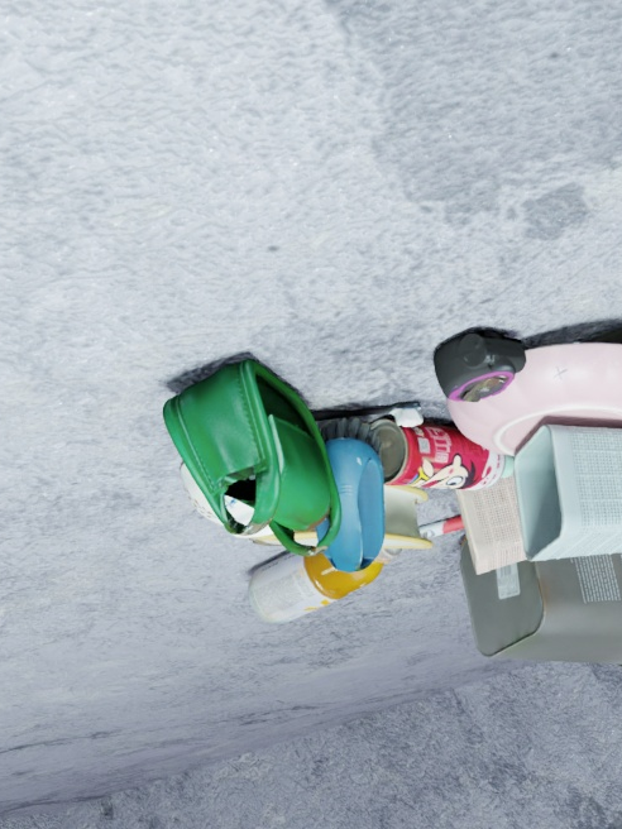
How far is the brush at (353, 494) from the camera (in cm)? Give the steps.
Opposite edges: (352, 419), (356, 571)
Physical span across the line of sight ≈ 11.6 cm
Span in pixels = √((356 - 352)² + (571 - 419)²) = 152 px
Focal length ≈ 1160 px
Distance from the camera = focal length × physical span / span in pixels = 1160 × 11.6 / 152 = 88.5 cm
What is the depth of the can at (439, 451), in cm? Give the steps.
Opposite edges: (376, 451), (505, 459)
Physical span across the line of sight ≈ 10.8 cm
Span in pixels = √((505 - 376)² + (459 - 451)²) = 129 px
Distance from the camera = focal length × physical span / span in pixels = 1160 × 10.8 / 129 = 97.1 cm
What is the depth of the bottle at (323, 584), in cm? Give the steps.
Opposite edges: (256, 614), (385, 559)
Physical span across the line of sight ≈ 14.8 cm
Span in pixels = √((385 - 256)² + (614 - 559)²) = 140 px
Distance from the camera = focal length × physical span / span in pixels = 1160 × 14.8 / 140 = 122.6 cm
